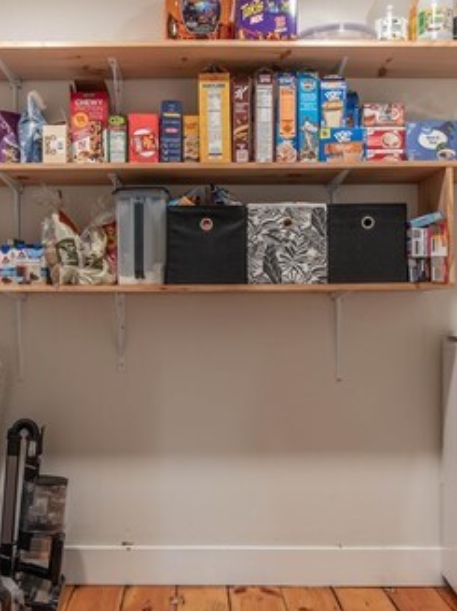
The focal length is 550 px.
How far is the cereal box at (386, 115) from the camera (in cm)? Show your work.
Opposite edges: (361, 114), (405, 115)
Real size: about 15.2 cm
Apparent size = sqrt((405 - 361)^2 + (115 - 114)^2) = 44 px
Depth = focal length * real size / apparent size = 550 * 15.2 / 44 = 190.0 cm
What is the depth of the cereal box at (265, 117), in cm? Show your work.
Opposite edges: (264, 71), (263, 162)
Real size: about 29.8 cm
Apparent size = sqrt((264 - 263)^2 + (162 - 71)^2) = 91 px
Depth = focal length * real size / apparent size = 550 * 29.8 / 91 = 180.1 cm
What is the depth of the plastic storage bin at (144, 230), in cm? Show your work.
Opposite edges: (141, 186), (141, 285)
Real size: about 32.7 cm
Apparent size = 285 - 186 = 99 px
Depth = focal length * real size / apparent size = 550 * 32.7 / 99 = 181.7 cm
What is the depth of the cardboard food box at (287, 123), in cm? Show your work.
Opposite edges: (286, 72), (285, 162)
Real size: about 29.5 cm
Apparent size = sqrt((286 - 285)^2 + (162 - 72)^2) = 90 px
Depth = focal length * real size / apparent size = 550 * 29.5 / 90 = 180.3 cm
